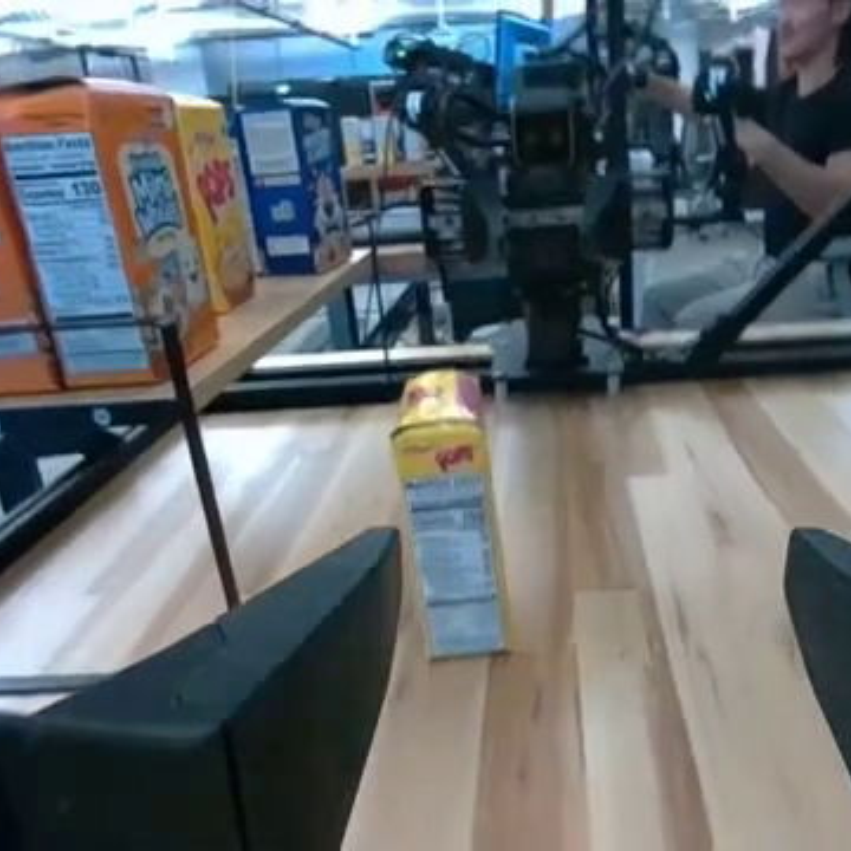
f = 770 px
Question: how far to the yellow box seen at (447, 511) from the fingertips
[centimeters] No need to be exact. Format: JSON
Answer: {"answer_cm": 24}

